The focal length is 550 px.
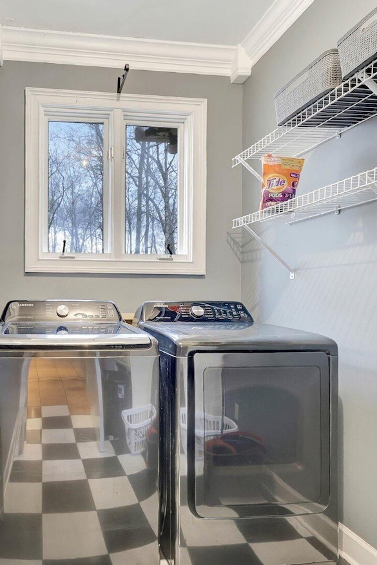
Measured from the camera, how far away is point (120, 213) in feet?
10.7

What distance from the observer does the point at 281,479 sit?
6.31 ft

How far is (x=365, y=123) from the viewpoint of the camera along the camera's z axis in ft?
6.64

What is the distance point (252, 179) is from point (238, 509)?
1.93 metres

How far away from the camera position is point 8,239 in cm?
311

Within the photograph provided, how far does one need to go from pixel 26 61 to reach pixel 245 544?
8.89 feet

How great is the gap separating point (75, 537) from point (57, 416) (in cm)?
41

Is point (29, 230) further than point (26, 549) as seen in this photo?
Yes

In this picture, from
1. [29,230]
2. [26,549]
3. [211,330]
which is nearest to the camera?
[26,549]

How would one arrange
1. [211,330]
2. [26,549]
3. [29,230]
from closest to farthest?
[26,549] → [211,330] → [29,230]

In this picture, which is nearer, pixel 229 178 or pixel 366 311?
pixel 366 311

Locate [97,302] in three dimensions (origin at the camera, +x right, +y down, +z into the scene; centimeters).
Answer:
(-45, 10, 272)

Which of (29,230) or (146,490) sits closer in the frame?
(146,490)

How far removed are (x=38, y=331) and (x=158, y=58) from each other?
1858 millimetres

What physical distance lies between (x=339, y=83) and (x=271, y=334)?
90cm

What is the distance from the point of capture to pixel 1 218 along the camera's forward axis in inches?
122

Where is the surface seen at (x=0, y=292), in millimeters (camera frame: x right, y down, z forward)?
(-1047, 56, 3081)

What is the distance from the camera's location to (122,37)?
314cm

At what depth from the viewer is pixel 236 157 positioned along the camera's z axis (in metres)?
2.75

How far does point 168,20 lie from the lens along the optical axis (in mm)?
2939

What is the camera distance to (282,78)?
2782mm

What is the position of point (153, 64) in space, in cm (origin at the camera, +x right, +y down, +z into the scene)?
(-21, -129, 327)

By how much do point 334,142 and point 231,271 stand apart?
129 centimetres
